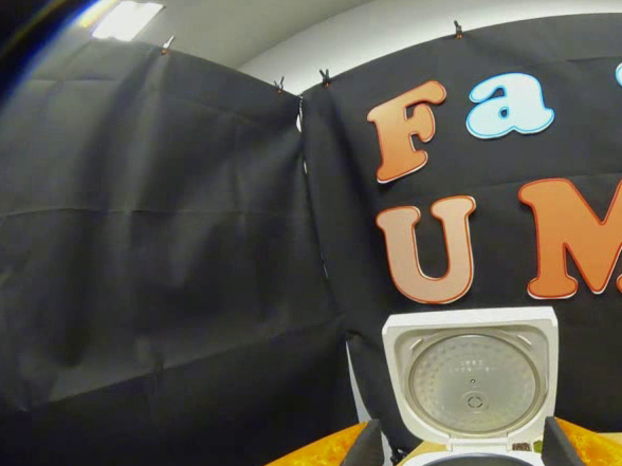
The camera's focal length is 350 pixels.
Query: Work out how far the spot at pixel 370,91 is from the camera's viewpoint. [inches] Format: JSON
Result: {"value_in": 46.4}
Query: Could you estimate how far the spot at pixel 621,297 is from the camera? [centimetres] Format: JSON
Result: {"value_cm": 47.3}
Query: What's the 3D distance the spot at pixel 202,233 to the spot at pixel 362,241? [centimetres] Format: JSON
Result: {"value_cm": 54.8}
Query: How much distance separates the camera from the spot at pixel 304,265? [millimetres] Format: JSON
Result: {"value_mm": 1159}
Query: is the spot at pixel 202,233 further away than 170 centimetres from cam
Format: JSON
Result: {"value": false}
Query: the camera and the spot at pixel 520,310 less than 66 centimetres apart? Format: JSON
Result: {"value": true}
